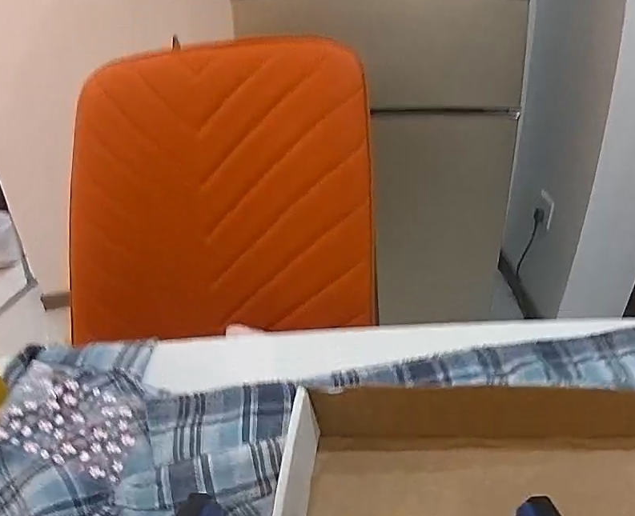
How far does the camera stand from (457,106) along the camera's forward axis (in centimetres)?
85.9

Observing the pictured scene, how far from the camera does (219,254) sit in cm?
53.4

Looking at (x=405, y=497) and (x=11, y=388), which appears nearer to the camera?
(x=405, y=497)

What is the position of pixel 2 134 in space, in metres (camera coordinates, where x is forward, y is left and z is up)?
(1.303, 0.988, 0.451)

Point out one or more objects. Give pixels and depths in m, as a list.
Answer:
- cardboard box (528, 415): 0.235 m

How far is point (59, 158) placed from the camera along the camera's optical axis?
137.8cm

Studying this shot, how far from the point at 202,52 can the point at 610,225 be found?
1035 millimetres

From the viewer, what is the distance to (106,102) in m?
0.498

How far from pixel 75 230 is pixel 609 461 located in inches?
22.91

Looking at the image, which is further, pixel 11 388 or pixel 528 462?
pixel 11 388

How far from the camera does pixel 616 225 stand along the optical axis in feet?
3.509

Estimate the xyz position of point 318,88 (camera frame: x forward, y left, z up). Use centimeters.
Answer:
(44.6, 0.2, 16.1)

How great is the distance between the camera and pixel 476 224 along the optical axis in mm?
994

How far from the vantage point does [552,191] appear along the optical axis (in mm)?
1226

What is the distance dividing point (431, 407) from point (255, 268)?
12.57 inches

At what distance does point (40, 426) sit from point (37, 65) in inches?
53.37

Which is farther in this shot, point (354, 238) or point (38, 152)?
point (38, 152)

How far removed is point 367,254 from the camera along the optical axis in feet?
1.554
